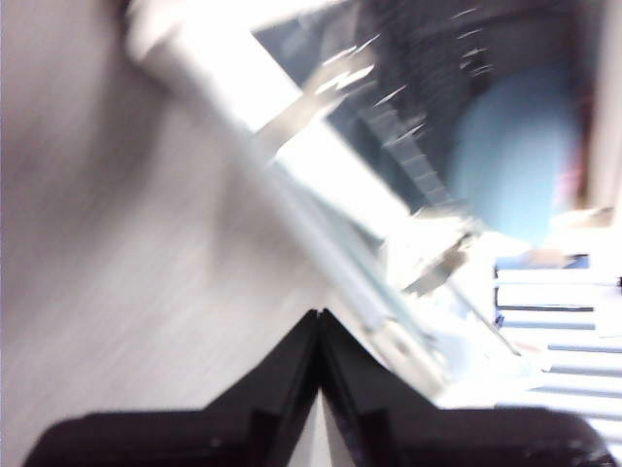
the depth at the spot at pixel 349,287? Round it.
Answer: It's roughly 21 centimeters from the lens.
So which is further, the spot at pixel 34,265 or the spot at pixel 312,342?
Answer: The spot at pixel 34,265 is further.
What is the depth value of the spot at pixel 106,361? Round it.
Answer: 19 centimeters.
